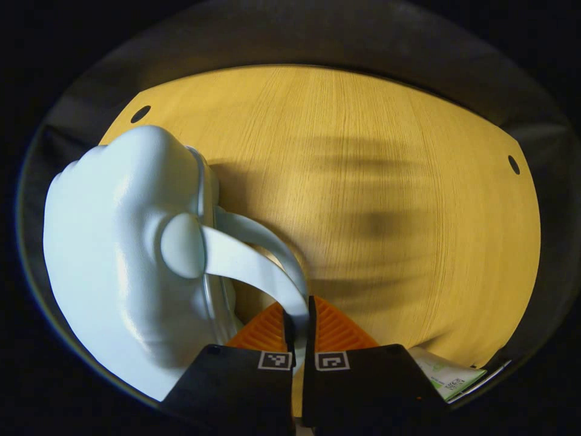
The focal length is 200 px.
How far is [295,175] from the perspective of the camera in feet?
0.719

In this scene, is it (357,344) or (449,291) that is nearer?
(357,344)

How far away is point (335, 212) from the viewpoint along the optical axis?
209 millimetres

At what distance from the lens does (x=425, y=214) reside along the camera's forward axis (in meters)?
0.199

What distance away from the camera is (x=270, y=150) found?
227 millimetres

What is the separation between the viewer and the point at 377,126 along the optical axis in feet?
0.739

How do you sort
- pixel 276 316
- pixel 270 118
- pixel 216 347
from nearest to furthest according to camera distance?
pixel 216 347 → pixel 276 316 → pixel 270 118

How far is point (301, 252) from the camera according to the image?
204mm

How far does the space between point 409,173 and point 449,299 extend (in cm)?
20.7

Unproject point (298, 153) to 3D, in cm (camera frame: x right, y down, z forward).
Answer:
(0.9, -8.9, 22.4)

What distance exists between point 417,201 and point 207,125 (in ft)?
1.044

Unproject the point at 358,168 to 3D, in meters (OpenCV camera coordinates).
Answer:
(0.081, -0.069, 0.216)

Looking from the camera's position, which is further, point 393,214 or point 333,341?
point 393,214

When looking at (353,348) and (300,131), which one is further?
(300,131)

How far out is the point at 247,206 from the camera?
8.52 inches

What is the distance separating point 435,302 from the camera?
17.8cm

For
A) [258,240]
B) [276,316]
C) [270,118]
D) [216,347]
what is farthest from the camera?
[270,118]

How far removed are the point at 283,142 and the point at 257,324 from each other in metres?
0.224

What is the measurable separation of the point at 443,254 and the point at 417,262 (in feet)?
0.150

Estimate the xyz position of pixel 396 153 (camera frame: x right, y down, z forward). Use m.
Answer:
(0.139, -0.099, 0.216)

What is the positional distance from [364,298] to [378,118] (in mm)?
276

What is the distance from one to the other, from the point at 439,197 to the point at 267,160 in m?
0.231

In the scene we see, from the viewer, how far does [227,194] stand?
0.221 m
